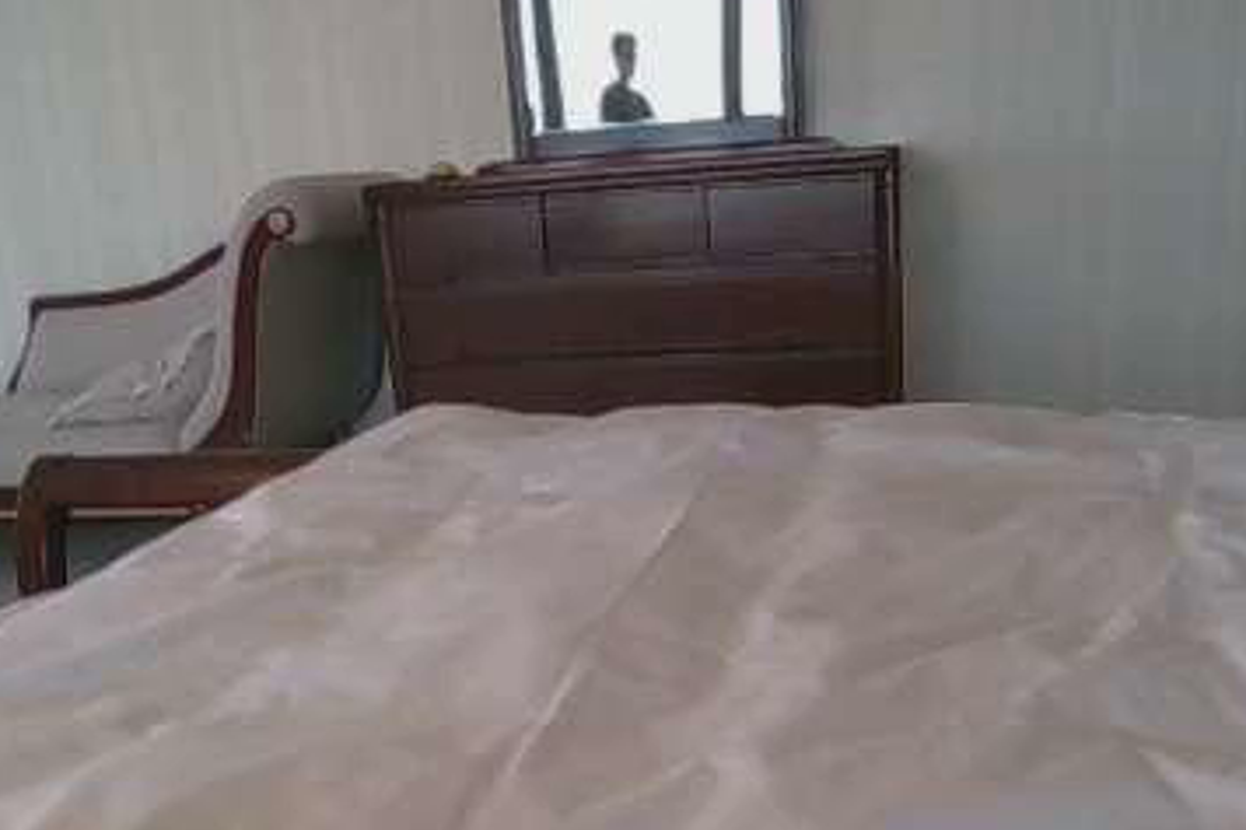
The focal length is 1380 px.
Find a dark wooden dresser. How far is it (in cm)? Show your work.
Pixel: (656, 278)
Opposite edges: (385, 286), (896, 273)
Apparent span = √((896 − 385)² + (286 − 273)²) = 511 px
True span ≈ 112.8 cm
Distance from the camera = focal length × true span / apparent span = 1380 × 112.8 / 511 = 304.6 cm
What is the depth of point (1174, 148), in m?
3.109
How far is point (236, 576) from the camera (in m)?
1.034
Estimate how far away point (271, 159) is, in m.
3.497
